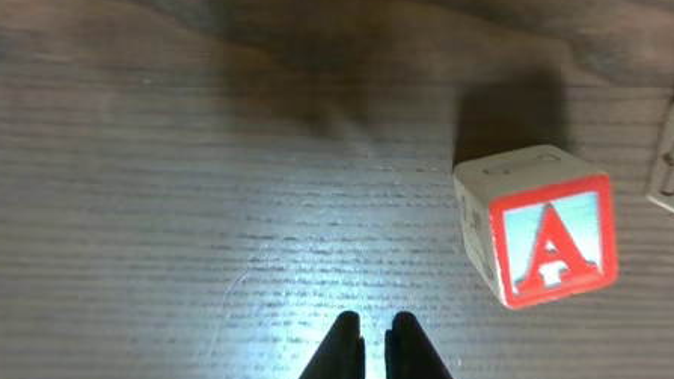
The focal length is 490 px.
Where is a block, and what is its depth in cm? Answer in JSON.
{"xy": [534, 194], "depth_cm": 11.1}
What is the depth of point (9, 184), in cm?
12.5
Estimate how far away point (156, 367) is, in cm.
14.3
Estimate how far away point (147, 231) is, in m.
0.133
